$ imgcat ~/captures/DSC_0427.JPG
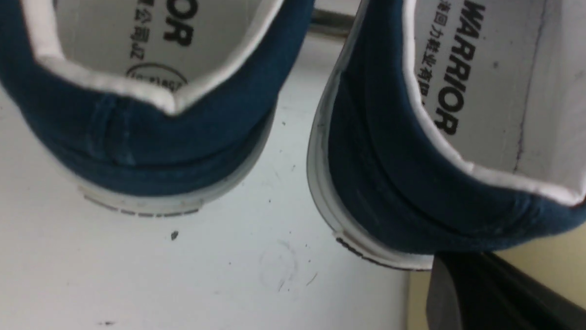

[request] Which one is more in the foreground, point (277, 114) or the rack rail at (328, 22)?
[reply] the rack rail at (328, 22)
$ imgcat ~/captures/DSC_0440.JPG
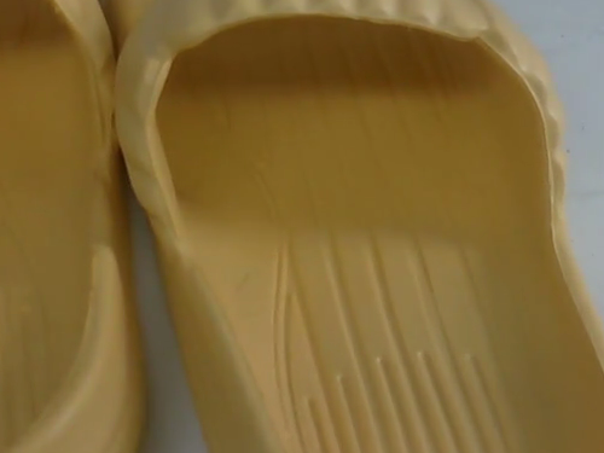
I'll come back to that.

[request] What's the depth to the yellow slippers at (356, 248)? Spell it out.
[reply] twenty-five centimetres
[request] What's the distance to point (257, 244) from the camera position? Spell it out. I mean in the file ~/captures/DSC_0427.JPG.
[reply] twenty-three centimetres
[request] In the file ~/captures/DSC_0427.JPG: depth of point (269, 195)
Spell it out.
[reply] twenty-three centimetres
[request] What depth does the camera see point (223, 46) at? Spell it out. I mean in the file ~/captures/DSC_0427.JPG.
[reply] thirteen centimetres
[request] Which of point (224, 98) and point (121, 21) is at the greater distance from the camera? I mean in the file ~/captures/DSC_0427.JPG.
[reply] point (121, 21)
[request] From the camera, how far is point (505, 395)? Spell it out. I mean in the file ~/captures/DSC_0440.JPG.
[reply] twenty-two centimetres
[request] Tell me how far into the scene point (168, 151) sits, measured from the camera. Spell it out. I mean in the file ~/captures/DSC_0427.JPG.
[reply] eight centimetres
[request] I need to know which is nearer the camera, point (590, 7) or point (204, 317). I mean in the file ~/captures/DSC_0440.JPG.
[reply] point (204, 317)
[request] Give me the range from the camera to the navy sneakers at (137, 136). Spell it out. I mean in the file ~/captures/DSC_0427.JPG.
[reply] seven centimetres
